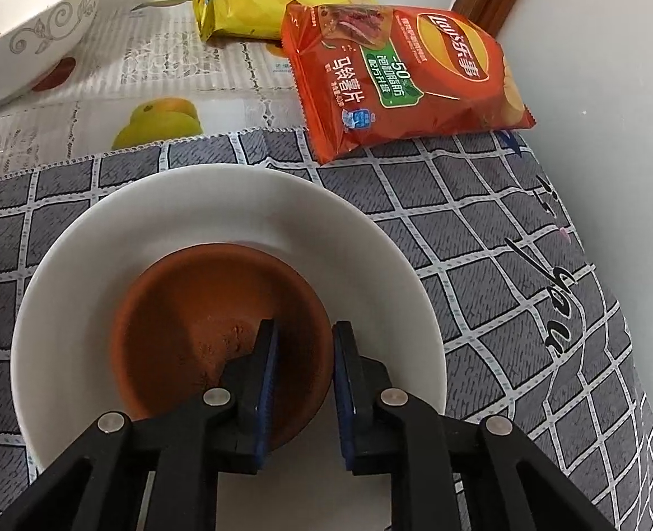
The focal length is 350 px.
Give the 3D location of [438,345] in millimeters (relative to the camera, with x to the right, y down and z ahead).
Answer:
(33, 24, 96)

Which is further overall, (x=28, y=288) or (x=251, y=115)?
(x=251, y=115)

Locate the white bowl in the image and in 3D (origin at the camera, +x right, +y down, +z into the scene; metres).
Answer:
(231, 221), at (-0.032, -0.015, 0.113)

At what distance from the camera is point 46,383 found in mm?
67

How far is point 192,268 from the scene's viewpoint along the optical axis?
0.109m

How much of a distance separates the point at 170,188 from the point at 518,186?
0.248 metres

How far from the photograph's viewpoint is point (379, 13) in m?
0.176

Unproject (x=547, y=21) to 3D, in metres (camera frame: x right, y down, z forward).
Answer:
(0.283, -0.293, 0.281)

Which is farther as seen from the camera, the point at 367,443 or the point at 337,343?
the point at 337,343

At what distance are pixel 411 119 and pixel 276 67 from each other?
0.387ft

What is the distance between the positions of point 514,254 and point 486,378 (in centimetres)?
9.0

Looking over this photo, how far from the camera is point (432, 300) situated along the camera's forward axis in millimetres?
166

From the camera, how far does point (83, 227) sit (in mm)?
83

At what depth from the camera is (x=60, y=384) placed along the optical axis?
73 mm

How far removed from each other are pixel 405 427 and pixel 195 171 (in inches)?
3.67

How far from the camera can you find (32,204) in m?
0.132

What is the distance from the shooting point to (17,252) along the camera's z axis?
0.394 ft

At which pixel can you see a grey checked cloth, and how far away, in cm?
(494, 221), 20.7 cm

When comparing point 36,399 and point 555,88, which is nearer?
point 36,399
